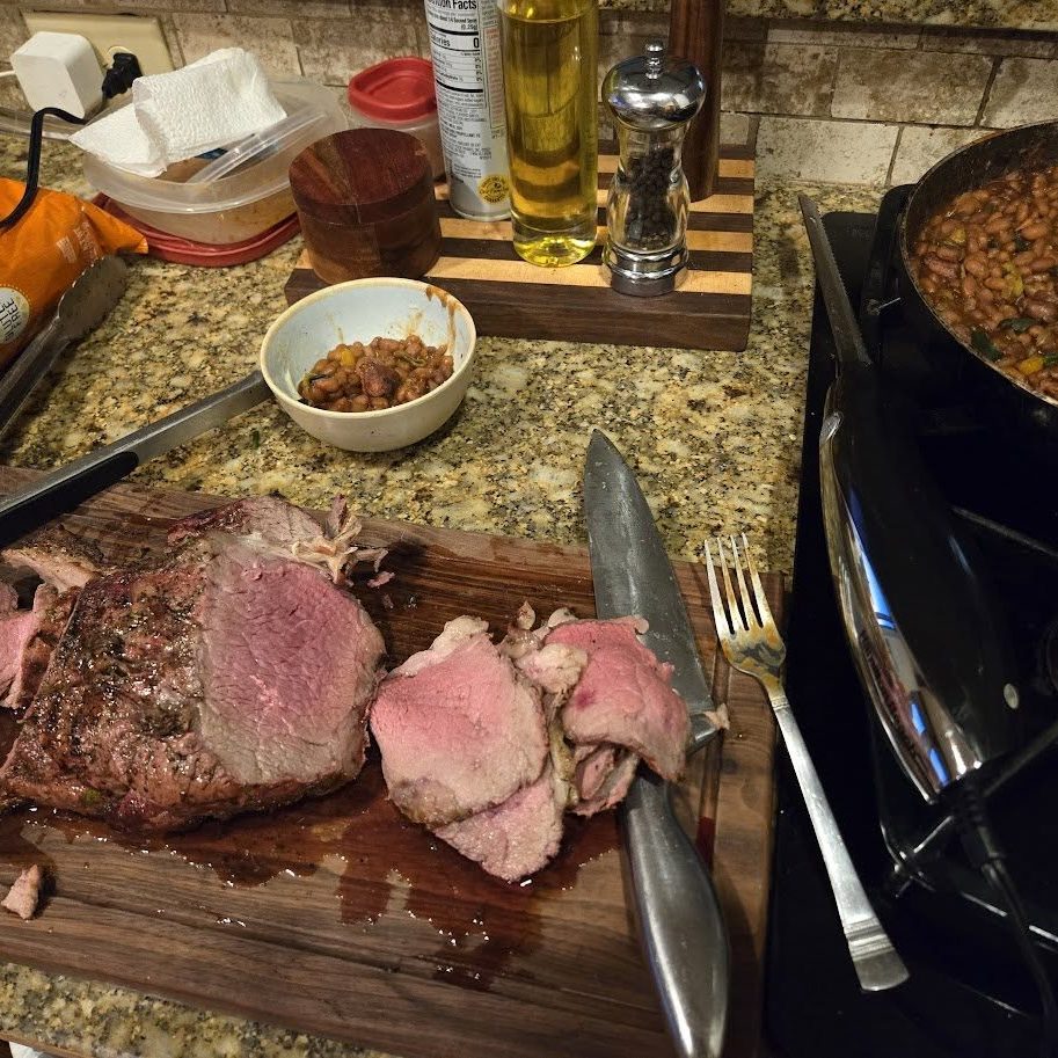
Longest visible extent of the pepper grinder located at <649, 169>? around 13.5cm
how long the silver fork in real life around 20.0cm
